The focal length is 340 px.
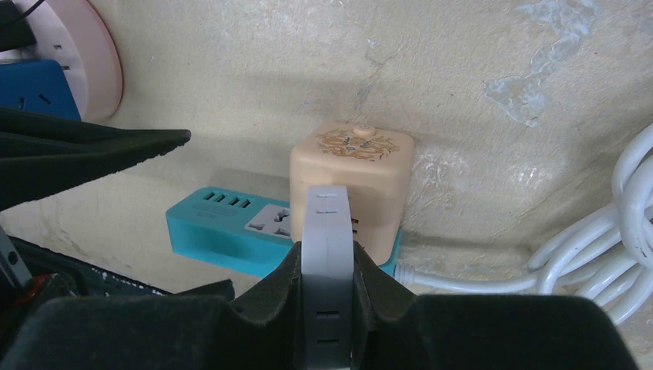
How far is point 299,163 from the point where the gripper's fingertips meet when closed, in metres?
0.043

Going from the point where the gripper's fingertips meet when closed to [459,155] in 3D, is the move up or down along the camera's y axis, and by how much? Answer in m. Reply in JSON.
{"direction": "up", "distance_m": 0.046}

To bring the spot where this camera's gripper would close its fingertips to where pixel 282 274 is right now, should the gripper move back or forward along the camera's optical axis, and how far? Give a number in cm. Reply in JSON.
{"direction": "back", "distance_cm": 4.9}

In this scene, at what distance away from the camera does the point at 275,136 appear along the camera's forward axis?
0.224 m

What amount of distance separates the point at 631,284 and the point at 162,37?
0.299 metres

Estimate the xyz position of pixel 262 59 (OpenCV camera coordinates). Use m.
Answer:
(-0.043, -0.079, 0.203)

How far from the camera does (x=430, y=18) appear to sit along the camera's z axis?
0.165 meters

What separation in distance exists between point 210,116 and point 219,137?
16 millimetres

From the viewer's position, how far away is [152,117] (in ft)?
0.827

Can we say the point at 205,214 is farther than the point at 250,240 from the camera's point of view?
Yes

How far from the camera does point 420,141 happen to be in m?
0.195

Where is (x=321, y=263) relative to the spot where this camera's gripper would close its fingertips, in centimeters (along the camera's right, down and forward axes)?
(-0.2, -0.3, -4.2)

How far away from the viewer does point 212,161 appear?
252 mm

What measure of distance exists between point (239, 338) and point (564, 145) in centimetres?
18.8

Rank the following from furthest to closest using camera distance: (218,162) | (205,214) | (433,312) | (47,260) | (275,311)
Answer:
(47,260) > (218,162) > (205,214) > (275,311) > (433,312)

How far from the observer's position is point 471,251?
216 millimetres

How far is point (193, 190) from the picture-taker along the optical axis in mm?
272

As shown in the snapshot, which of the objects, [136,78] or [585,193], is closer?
[585,193]

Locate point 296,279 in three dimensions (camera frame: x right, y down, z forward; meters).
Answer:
(-0.011, 0.027, 0.101)

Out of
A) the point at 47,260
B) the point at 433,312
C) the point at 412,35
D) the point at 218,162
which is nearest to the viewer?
the point at 433,312

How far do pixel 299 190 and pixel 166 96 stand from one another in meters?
0.143

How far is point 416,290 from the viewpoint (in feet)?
0.794

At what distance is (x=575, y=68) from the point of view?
155 mm

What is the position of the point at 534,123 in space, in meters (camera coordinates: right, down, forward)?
(0.104, -0.034, 0.171)

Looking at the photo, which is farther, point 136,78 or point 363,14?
point 136,78

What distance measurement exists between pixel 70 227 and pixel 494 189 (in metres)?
0.415

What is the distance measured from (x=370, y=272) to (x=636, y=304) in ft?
0.454
